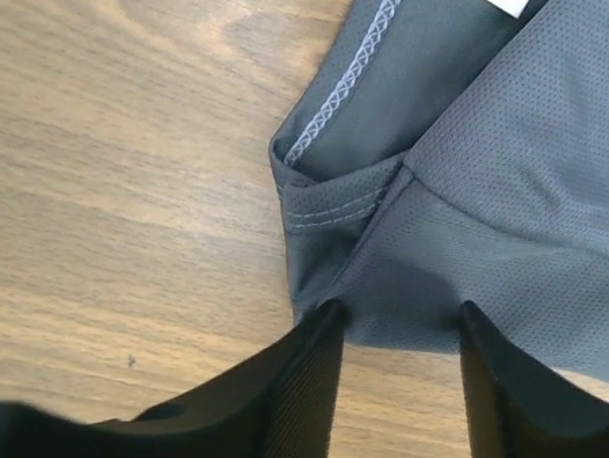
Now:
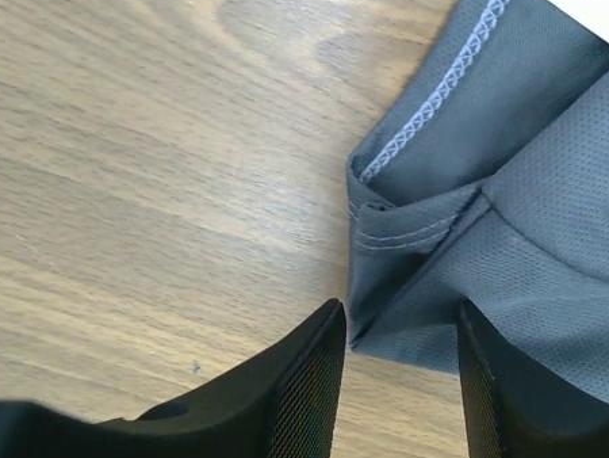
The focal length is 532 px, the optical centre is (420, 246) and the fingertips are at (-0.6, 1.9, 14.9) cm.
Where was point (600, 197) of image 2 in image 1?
[516, 158]
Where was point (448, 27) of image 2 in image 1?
[355, 5]
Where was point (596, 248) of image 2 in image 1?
[517, 209]
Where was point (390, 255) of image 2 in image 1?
[317, 231]
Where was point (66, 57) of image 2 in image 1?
out of view
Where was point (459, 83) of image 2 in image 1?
[370, 60]
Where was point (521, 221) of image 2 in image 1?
[442, 187]
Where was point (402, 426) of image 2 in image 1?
[344, 400]
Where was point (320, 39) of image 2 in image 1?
[227, 22]
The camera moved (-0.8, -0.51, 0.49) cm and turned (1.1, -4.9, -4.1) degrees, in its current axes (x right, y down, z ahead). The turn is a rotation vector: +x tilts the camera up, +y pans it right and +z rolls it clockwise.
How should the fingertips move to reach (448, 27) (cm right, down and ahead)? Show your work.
In image 1: (355, 5)
Lens distortion: small
Corrected for the turn = (355, 5) rotated by (-1.1, 4.9, 4.1) degrees = (418, 16)
Disparity in x = 418 - 448 = -30 px
Pixels from centre = 418 - 420 = -2 px
Depth = (focal length * move right - pixels from centre * move ahead) / disparity = (532 * (-0.8) - (-2) * 0.49) / (-30) = (-425.6 - (-0.98)) / (-30) = -424.62 / (-30) = 14.2 cm
Right of the camera = (x - centre x) * depth / focal length = (448 - 420) * 14.2 / 532 = 0.7 cm
Down from the camera = (y - centre y) * depth / focal length = (27 - 246) * 14.2 / 532 = -5.8 cm
Offset = (right, down, depth) - fingertips = (0.7, -5.8, 14.2) - (-0.6, 1.9, 14.9) = (1.3, -7.7, -0.7) cm
Between the fingers? no
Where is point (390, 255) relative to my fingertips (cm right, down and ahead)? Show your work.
In image 1: (317, 231)
Lens distortion: small
Corrected for the turn = (317, 231) rotated by (-1.1, 4.9, 4.1) degrees = (364, 236)
Disparity in x = 364 - 390 = -26 px
Pixels from centre = 364 - 420 = -56 px
Depth = (focal length * move right - pixels from centre * move ahead) / disparity = (532 * (-0.8) - (-56) * 0.49) / (-26) = (-425.6 - (-27.44)) / (-26) = -398.16 / (-26) = 15.3 cm
Right of the camera = (x - centre x) * depth / focal length = (390 - 420) * 15.3 / 532 = -0.9 cm
Down from the camera = (y - centre y) * depth / focal length = (255 - 246) * 15.3 / 532 = 0.3 cm
Offset = (right, down, depth) - fingertips = (-0.9, 0.3, 15.3) - (-0.6, 1.9, 14.9) = (-0.3, -1.6, 0.4) cm
Between the fingers? maybe
